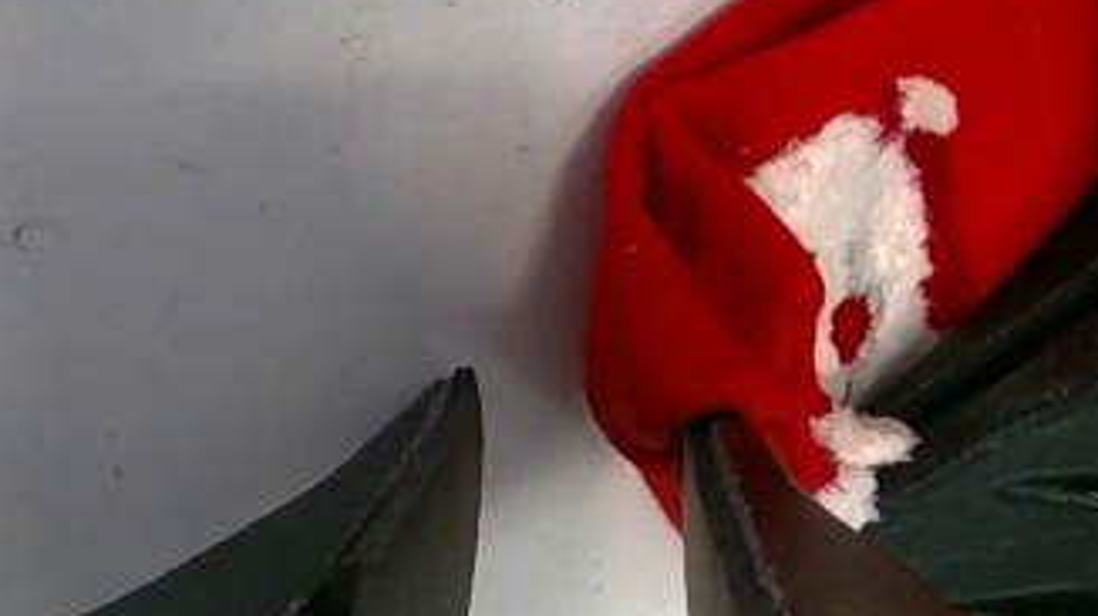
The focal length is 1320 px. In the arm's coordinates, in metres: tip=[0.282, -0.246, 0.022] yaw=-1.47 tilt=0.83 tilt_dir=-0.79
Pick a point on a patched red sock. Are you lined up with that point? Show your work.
Patched red sock: pixel (843, 163)
Going straight down, the gripper lands at: (516, 373)
Error right in the picture ~ 0.040 m
Error up in the picture ~ 0.022 m
Picture right, in the arm's axes = (cos(yaw), sin(yaw)) = (cos(-1.47), sin(-1.47)) = (0.101, -0.995)
Picture up, in the arm's axes = (-sin(yaw), cos(yaw)) = (0.995, 0.101)
Move = error right * picture right + error up * picture up = 0.040 * (0.101, -0.995) + 0.022 * (0.995, 0.101) = (0.026, -0.038) m
Goal = tip + move = (0.282, -0.246) + (0.026, -0.038) = (0.308, -0.284) m
Distance to move = sqrt(0.026**2 + (-0.038)**2) = 0.046 m
Lined up (within 0.02 m)? 0.046 >= 0.02, so no
